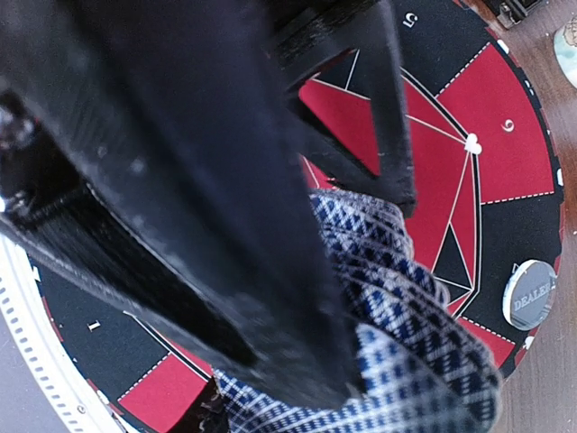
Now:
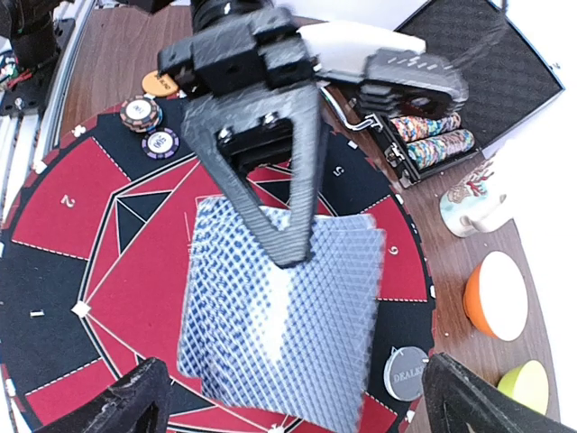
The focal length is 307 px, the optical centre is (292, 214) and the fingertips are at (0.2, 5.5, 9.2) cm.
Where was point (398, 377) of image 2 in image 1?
[519, 303]
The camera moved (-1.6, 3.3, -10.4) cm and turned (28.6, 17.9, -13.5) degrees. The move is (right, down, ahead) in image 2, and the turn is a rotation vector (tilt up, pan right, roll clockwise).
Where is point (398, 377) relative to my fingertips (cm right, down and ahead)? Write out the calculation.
In image 1: (519, 303)
Lens distortion: significant, but it mostly cancels in the depth
Without the rotation = (519, 303) rotated by (-28.6, -17.9, 13.5) degrees = (397, 534)
Shift in y = 534 − 377 = 157 px
Pixels from centre = 534 − 214 = 320 px
Depth = (focal length × move down − pixels from centre × move ahead) ÷ shift = (307 × 3.3 − 320 × (-10.4)) ÷ 157 = (1013.1 − (-3328)) ÷ 157 = 4341.1 ÷ 157 = 27.7 cm
Right of the camera ≈ 11.0 cm
Down from the camera ≈ 17.2 cm
Offset = (right, down, depth) − fingertips = (11.0, 17.2, 27.7) − (0.2, 5.5, 9.2) = (10.8, 11.7, 18.5) cm
Would closing now pinch that exact spot? no
